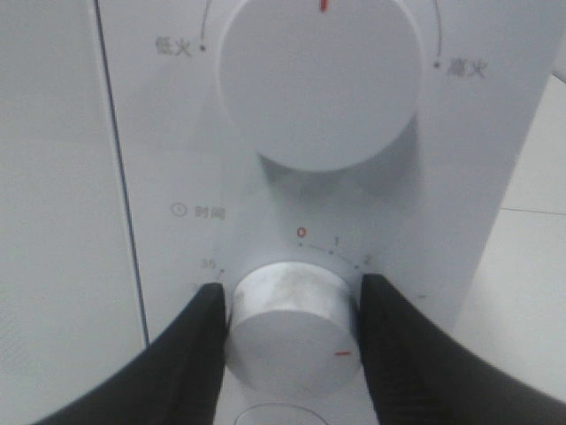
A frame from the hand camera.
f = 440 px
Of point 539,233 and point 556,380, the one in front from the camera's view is point 556,380.
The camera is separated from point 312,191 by 108 mm.
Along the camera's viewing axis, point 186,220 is 117 mm out.
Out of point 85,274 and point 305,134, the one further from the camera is point 85,274.
